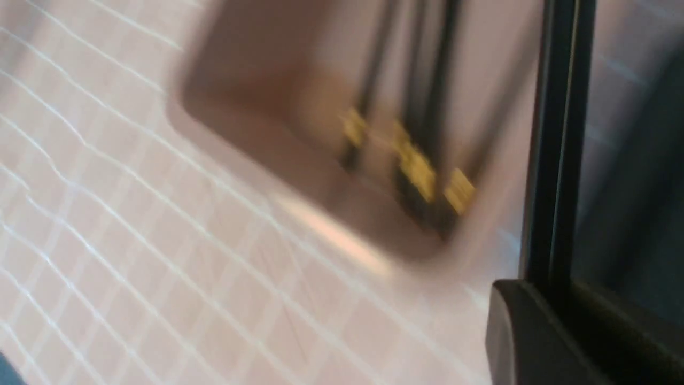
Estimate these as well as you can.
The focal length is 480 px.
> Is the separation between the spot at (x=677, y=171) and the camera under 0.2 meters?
No
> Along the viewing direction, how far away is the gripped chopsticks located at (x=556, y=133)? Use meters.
Around 0.101 meters
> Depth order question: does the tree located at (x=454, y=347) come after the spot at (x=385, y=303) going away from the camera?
No tree visible
